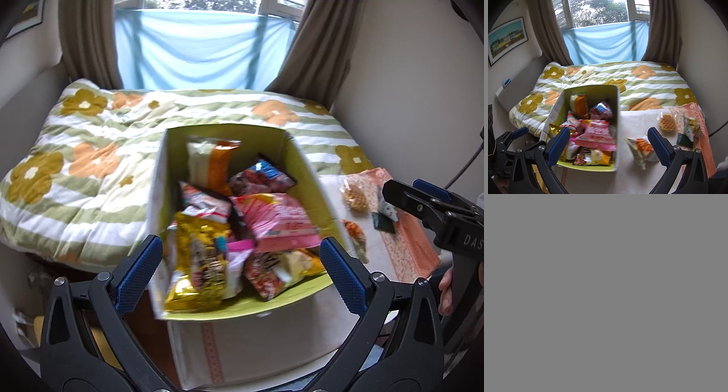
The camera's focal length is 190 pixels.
lens-to-cardboard box at (315, 187) distance: 29cm
camera-to-surface at (209, 194) distance: 31cm
the surface at (144, 128) camera range: 79cm
Euclidean distance the surface at (144, 128) to the cardboard box at (315, 187): 82cm
line length the surface at (366, 146) to the surface at (137, 60): 175cm
